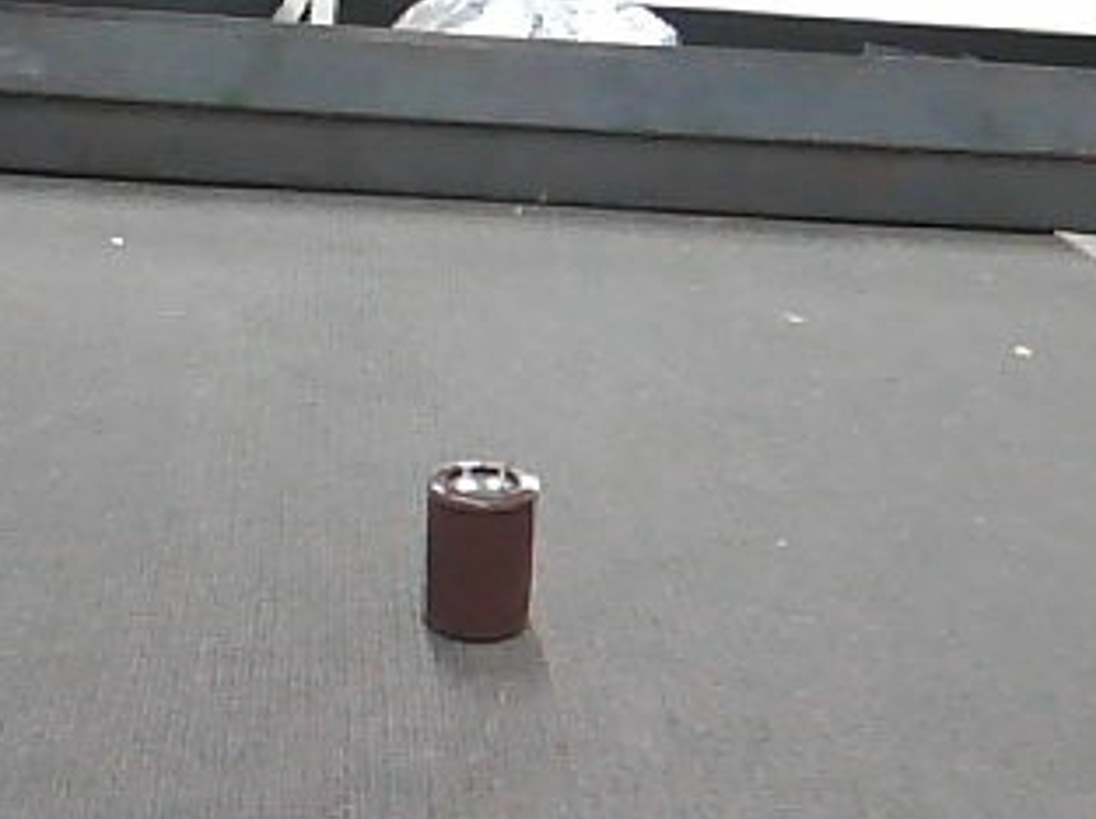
Question: Give me the width of the cylindrical capacitor, please. Measure in millimeters.
Answer: 28

Question: Next: overall length of the cylindrical capacitor. Measure in millimeters.
Answer: 48

Question: The cylindrical capacitor — depth? Measure in millimeters.
Answer: 459

